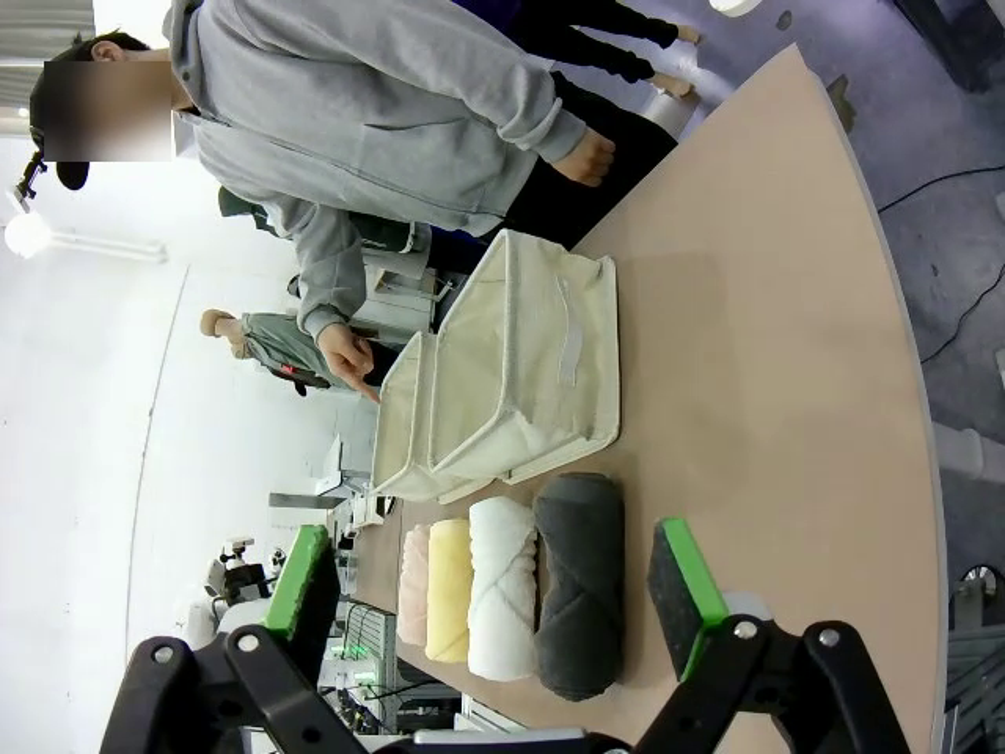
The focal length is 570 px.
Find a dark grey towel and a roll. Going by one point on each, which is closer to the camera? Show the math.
Dark grey towel: pixel (581, 509), depth ≈ 50.7 cm
Roll: pixel (504, 534), depth ≈ 64.1 cm
Comparison: 50.7 < 64.1
Closer: dark grey towel
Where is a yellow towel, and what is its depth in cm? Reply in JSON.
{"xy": [451, 574], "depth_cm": 79.5}
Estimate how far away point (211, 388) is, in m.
5.39
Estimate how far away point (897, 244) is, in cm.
109.1
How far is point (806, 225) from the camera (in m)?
0.38
